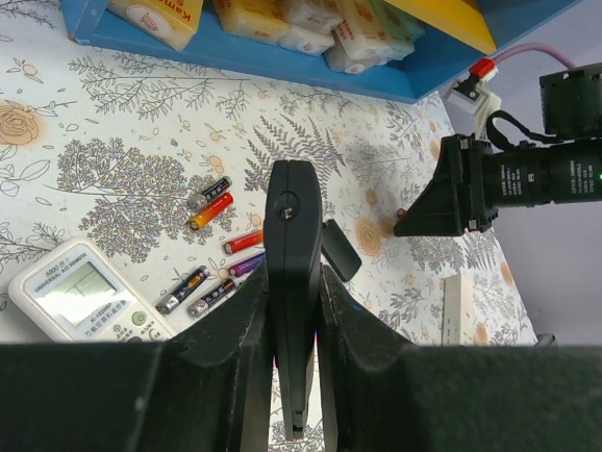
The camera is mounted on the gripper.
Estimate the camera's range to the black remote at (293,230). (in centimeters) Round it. 9 centimeters
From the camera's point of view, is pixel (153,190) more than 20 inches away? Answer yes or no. no
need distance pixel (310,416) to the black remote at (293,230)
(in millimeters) 269 millimeters
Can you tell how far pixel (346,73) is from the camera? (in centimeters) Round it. 51 centimeters
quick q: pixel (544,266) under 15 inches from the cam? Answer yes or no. no
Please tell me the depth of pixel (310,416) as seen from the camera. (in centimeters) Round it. 32 centimeters
